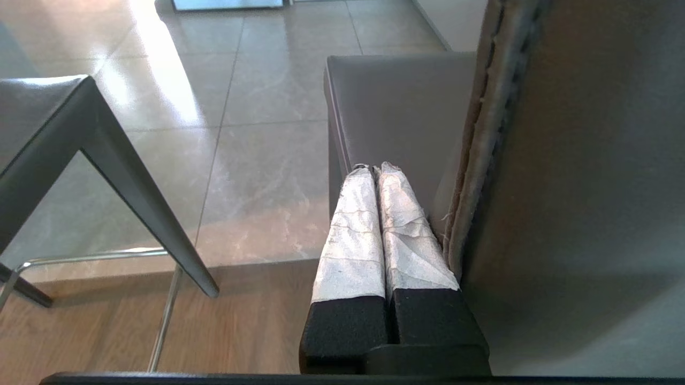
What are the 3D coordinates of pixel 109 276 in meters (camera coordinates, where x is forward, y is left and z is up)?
(0.873, 0.600, -0.202)

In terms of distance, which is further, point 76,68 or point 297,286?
point 76,68

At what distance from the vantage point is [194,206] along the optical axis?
1036 mm

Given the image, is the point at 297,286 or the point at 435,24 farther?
the point at 435,24

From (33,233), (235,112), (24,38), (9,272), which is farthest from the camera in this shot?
(24,38)

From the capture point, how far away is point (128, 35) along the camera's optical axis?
1.790m

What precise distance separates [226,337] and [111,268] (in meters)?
0.374

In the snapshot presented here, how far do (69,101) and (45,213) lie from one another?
0.861 metres

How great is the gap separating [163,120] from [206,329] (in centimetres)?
87.1

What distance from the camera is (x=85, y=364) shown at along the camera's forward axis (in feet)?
2.437

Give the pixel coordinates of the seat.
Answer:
[401, 113]

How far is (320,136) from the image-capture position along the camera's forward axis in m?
1.278

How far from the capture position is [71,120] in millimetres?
382

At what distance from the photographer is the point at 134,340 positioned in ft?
2.539

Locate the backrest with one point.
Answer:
(577, 160)

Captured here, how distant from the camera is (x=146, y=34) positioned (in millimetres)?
1805

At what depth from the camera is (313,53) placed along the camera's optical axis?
66.92 inches

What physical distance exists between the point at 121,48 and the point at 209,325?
5.159 feet

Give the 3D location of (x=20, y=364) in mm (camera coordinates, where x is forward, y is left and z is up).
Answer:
(733, 694, -359)
